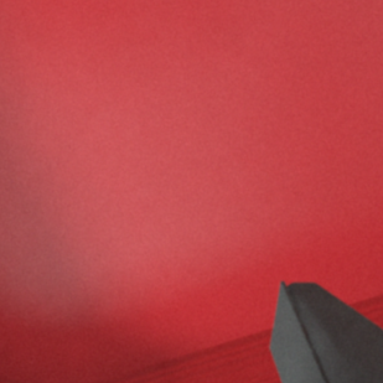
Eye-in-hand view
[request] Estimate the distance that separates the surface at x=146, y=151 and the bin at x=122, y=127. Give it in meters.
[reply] approx 0.011 meters
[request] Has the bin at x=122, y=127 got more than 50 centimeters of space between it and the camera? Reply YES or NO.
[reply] NO
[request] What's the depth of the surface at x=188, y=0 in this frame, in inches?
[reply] Approximately 7.2 inches.
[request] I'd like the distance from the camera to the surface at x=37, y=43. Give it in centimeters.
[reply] The camera is 18.2 centimeters from the surface at x=37, y=43.
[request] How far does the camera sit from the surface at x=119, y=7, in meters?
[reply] Around 0.181 meters.
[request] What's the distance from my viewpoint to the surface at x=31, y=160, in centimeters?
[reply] Close to 19.9 centimeters.
